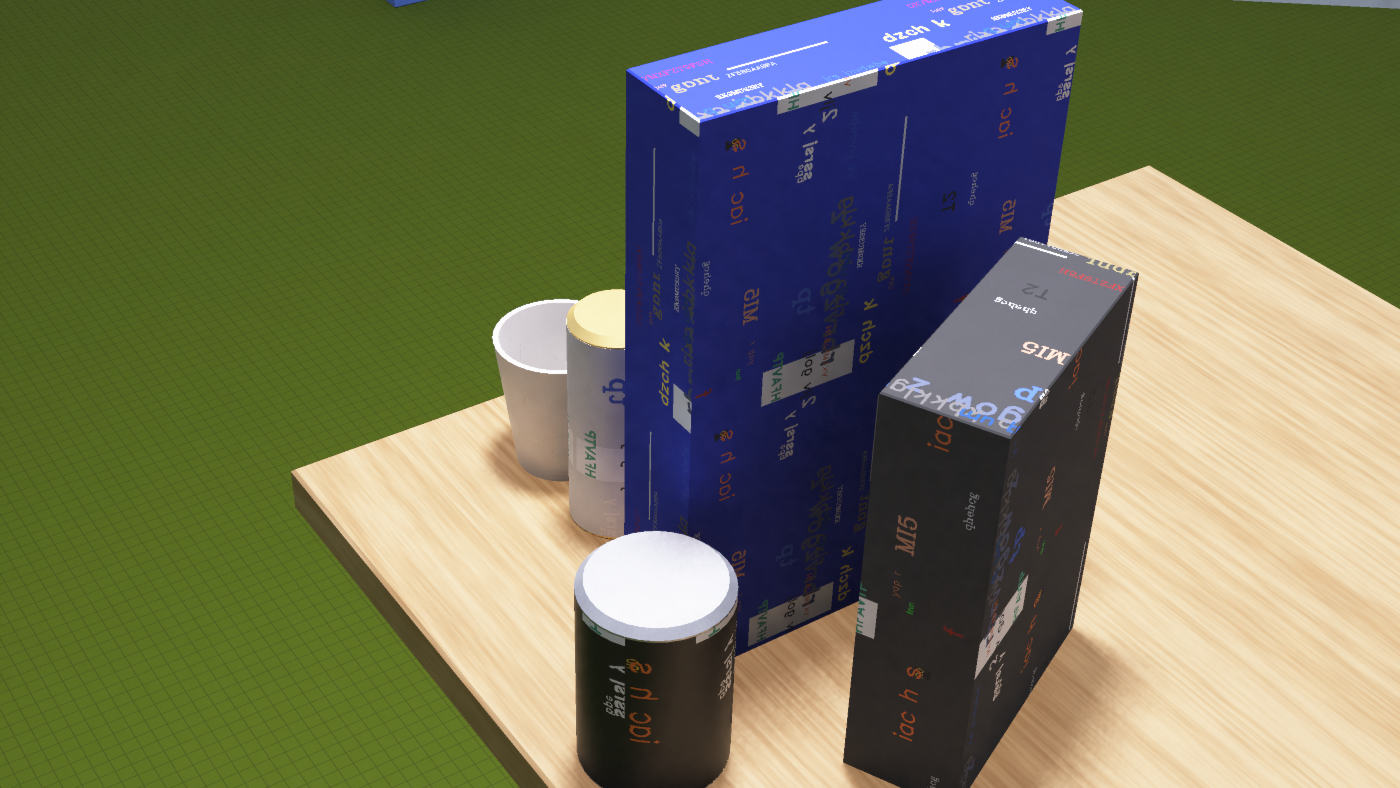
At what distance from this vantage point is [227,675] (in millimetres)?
2301

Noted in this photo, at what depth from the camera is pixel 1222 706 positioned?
96.1 cm

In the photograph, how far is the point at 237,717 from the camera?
2.25m

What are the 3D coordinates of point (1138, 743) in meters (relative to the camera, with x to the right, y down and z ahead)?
(0.214, 0.171, 0.939)

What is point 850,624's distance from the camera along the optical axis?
100.4 centimetres

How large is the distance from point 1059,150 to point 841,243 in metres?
0.13

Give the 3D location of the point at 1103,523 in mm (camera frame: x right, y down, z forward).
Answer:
(226, 73, 1077)

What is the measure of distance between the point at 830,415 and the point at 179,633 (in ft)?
5.31

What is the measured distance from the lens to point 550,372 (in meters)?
1.04

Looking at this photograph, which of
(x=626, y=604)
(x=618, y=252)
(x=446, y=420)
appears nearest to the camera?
(x=626, y=604)

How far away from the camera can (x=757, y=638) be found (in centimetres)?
98.3

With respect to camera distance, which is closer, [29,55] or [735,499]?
[735,499]

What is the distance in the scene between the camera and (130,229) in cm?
313.2

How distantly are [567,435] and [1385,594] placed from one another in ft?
1.48

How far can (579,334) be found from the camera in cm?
98.3

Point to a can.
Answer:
[654,661]

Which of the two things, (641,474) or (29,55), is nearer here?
(641,474)

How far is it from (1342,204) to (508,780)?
1898 mm
